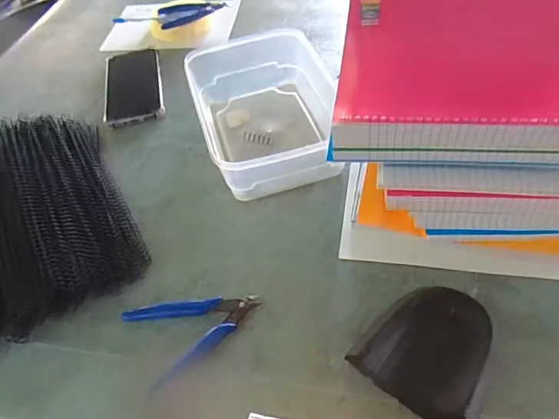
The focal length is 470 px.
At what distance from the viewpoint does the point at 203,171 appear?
21.86 inches

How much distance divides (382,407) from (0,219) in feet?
1.370

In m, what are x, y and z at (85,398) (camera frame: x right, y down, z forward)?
(-0.163, 0.159, 0.391)

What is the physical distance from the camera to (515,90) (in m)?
0.581

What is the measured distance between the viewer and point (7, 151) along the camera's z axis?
550mm

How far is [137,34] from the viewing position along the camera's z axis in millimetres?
786

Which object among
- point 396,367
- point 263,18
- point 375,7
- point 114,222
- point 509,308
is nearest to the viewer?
point 396,367

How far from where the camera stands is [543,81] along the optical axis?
1.831ft

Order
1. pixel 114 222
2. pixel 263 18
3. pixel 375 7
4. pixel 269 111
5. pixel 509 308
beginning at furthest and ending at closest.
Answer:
pixel 263 18 → pixel 269 111 → pixel 114 222 → pixel 375 7 → pixel 509 308

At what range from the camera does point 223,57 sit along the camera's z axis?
624 millimetres

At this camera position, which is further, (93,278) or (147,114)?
(147,114)

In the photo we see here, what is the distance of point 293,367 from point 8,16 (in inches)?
61.35

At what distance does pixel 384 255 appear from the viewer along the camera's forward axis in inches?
17.85

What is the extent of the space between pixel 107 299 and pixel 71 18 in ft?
2.077

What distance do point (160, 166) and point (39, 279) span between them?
18.8 cm

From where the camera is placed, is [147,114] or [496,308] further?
[147,114]

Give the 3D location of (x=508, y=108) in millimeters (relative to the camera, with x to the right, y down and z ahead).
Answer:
(291, -128, 591)

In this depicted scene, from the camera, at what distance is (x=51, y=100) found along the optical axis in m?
0.713

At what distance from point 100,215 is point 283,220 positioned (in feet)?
0.655

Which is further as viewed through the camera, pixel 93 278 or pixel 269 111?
pixel 269 111

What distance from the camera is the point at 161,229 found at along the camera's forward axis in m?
0.497

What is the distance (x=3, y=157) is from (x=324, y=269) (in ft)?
1.306

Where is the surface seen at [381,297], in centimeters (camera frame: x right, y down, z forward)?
(9.2, 8.0, 42.3)
